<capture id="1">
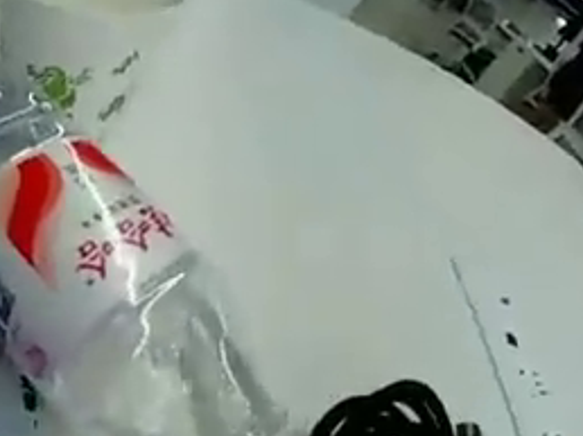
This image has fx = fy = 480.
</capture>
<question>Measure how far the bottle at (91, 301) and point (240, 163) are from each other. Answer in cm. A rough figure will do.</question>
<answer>Around 17 cm, point to point.</answer>
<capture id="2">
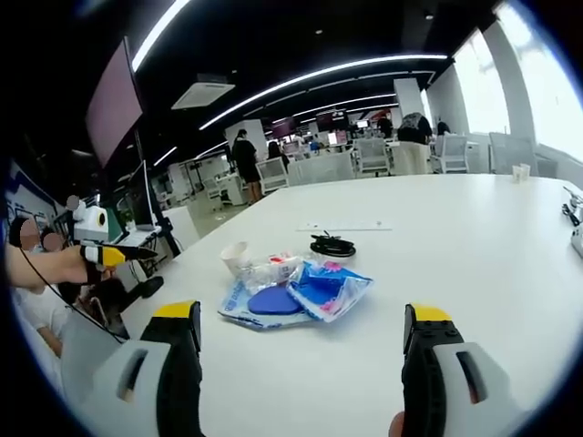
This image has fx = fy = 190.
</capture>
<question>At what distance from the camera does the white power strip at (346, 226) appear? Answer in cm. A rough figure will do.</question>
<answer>It's about 56 cm away.</answer>
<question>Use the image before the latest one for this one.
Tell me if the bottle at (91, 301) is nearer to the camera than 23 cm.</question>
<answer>Yes.</answer>
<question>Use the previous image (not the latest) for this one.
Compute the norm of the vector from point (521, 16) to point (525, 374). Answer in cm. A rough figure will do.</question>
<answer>Estimated: 549 cm.</answer>
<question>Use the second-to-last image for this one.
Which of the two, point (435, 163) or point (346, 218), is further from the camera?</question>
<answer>Point (435, 163) is further away.</answer>
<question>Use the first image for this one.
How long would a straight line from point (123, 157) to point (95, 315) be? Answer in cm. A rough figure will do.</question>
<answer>Close to 14 cm.</answer>
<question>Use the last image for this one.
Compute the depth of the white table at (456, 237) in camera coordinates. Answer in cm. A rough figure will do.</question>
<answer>Roughly 35 cm.</answer>
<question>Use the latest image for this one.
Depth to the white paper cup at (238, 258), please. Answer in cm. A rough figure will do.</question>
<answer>38 cm or so.</answer>
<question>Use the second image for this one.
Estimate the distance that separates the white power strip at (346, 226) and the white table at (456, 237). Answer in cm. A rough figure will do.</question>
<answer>32 cm or so.</answer>
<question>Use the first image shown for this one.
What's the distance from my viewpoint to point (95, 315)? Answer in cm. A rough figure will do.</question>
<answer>9 cm or so.</answer>
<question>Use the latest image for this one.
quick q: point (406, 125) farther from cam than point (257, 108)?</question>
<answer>No.</answer>
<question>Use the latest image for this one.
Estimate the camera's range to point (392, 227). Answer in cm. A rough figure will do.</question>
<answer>It's 49 cm away.</answer>
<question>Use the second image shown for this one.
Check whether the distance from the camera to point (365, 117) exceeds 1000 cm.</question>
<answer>No.</answer>
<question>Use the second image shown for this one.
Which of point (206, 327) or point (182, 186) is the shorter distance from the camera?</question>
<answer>Closer: point (206, 327)</answer>
